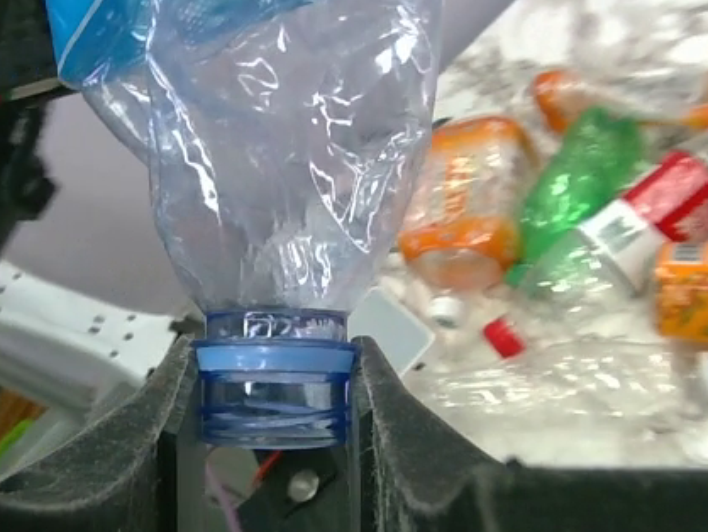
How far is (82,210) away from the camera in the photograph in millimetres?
759

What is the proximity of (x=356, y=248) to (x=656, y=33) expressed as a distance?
0.625 meters

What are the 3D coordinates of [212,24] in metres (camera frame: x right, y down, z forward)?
(-0.025, -0.042, 0.114)

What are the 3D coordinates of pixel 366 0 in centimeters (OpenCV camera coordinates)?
(0.2, -4.7, 11.8)

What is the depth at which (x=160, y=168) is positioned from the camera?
0.115 metres

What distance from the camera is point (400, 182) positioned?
0.401 ft

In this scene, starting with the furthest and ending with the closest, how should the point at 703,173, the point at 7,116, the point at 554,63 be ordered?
1. the point at 554,63
2. the point at 703,173
3. the point at 7,116

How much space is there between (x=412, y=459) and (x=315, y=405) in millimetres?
41

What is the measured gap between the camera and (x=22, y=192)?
32.5cm

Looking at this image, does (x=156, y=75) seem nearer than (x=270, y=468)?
Yes

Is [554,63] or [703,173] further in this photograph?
[554,63]

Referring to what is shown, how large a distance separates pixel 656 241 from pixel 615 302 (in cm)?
6.5

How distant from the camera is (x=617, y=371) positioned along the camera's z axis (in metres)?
0.481

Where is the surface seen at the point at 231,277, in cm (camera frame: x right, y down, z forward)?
(-2.2, 0.2, 11.6)

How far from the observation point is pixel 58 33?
122mm

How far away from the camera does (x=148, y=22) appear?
4.53 inches

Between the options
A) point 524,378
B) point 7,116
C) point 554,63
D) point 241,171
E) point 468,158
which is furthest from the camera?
point 554,63

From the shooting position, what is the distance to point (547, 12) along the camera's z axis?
746 mm

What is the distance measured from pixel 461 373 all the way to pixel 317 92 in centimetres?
46.3

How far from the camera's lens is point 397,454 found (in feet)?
0.265

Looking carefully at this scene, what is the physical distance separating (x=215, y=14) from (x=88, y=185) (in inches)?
27.41

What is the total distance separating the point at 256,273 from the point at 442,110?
680 mm

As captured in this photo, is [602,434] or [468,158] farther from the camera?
[468,158]
